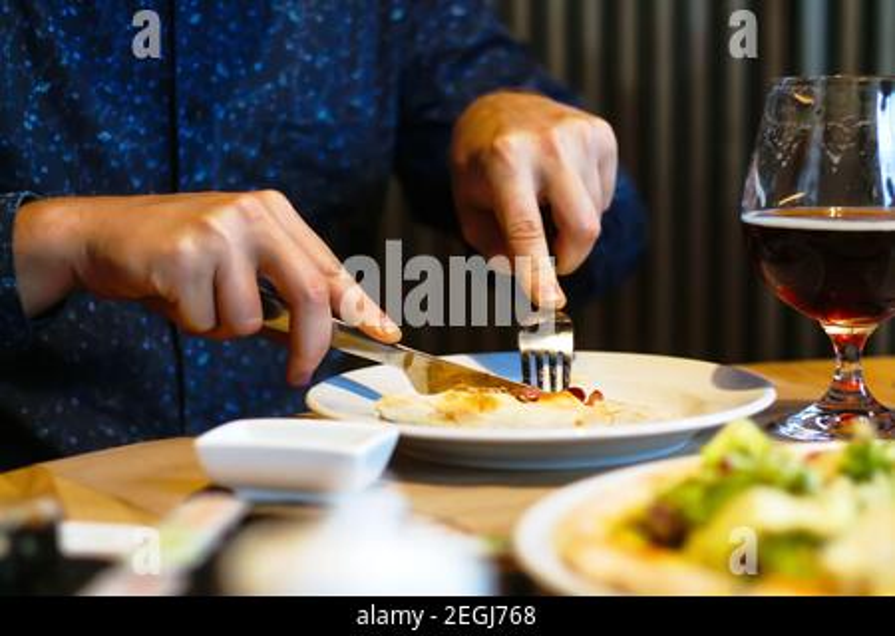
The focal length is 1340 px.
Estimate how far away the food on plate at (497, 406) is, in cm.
90.0
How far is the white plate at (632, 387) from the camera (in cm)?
96.5
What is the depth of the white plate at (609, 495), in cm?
62.9
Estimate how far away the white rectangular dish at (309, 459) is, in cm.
76.2
